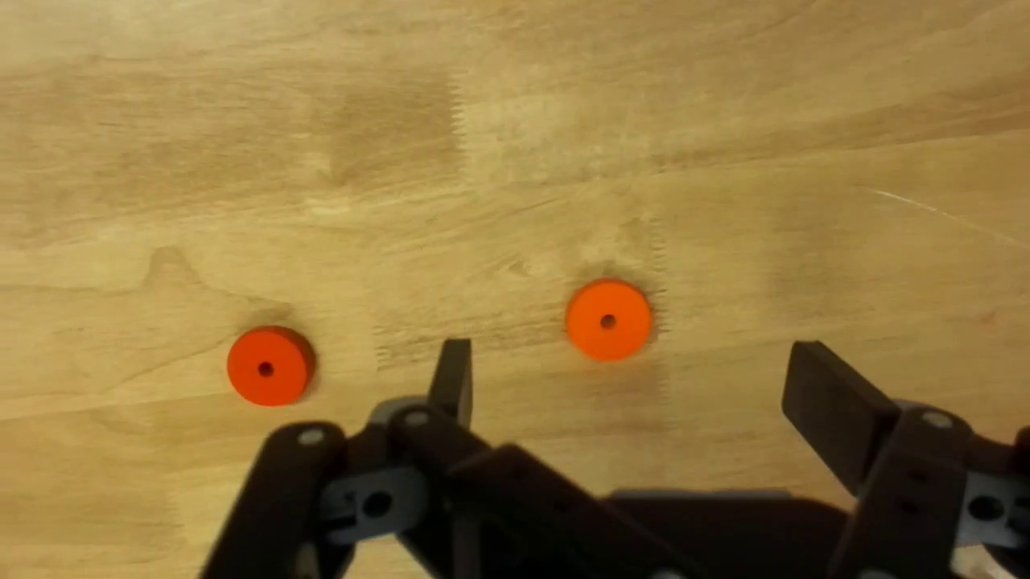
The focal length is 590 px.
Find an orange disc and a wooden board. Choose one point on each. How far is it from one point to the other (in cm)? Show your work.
Orange disc: pixel (609, 310), depth ≈ 26.2 cm
Wooden board: pixel (359, 171), depth ≈ 26.0 cm
Gap across the image ≈ 12.6 cm
Depth gap = 26.2 - 26.0 = 0.2 cm
Straight-line distance = √(gap across the image² + depth gap²) = √(12.6² + 0.2²) = 12.6 cm
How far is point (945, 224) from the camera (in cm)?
26.2
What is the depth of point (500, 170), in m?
0.26
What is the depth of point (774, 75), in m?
0.25
